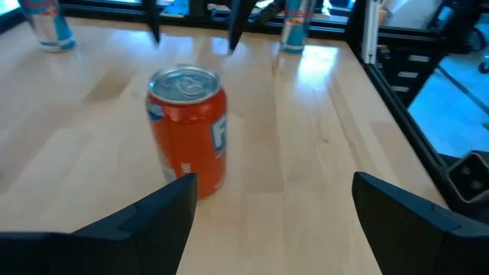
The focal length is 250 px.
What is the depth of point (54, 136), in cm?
30.1
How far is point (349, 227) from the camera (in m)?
0.248
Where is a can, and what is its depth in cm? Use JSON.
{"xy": [187, 130], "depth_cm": 18.6}
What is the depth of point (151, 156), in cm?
29.3
